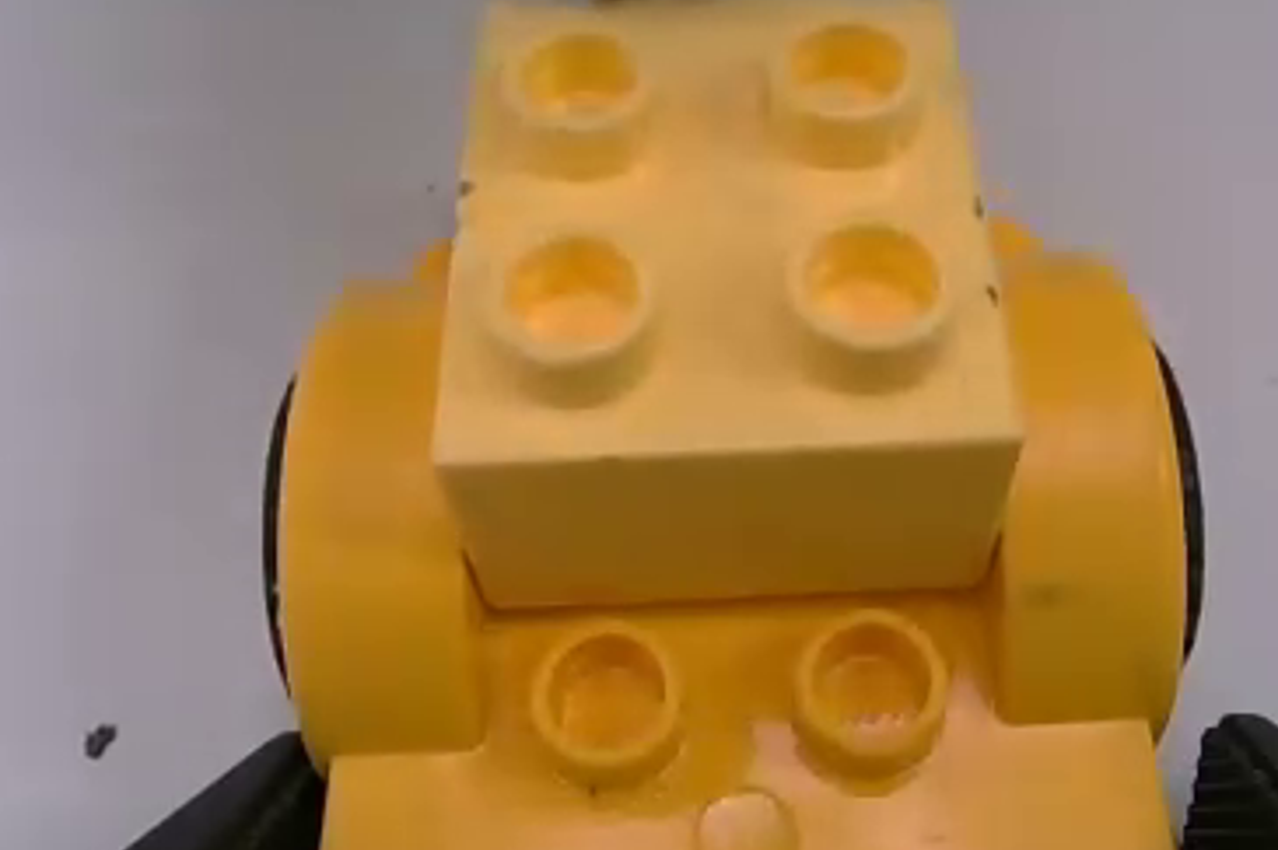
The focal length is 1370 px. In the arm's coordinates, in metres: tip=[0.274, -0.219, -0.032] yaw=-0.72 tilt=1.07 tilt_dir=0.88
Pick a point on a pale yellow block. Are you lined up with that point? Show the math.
Pale yellow block: at (730, 260)
Spot straight below the gripper: (772, 802)
Offset right in the image ≈ 0.000 m
Offset up in the image ≈ 0.021 m
Image right, in the arm's axes = (cos(yaw), sin(yaw)) = (cos(-0.72), sin(-0.72)) = (0.752, -0.659)
Image up, in the arm's axes = (-sin(yaw), cos(yaw)) = (0.659, 0.752)
Move = offset right * image right + offset up * image up = 0.000 * (0.752, -0.659) + 0.021 * (0.659, 0.752) = (0.014, 0.016) m
New position = tip + move = (0.274, -0.219) + (0.014, 0.016) = (0.288, -0.203) m
Distance to move = sqrt(0.014^2 + 0.016^2) = 0.021 m
Lined up (within 0.02 m)? 0.021 >= 0.02, so no
